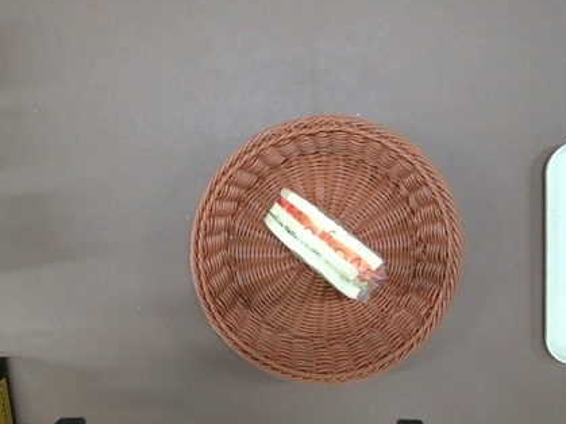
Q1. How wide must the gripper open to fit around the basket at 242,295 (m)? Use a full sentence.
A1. In reality, the basket at 242,295 is 0.291 m wide.

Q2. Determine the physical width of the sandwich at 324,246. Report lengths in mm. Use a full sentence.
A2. The true width of the sandwich at 324,246 is 50 mm.

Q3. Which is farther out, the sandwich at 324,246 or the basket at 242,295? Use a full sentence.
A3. As for the sandwich at 324,246 and the basket at 242,295, the farther away is the basket.

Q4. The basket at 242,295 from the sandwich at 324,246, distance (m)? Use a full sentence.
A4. A string stretched from the basket at 242,295 to the sandwich at 324,246 would measure 0.140 m.

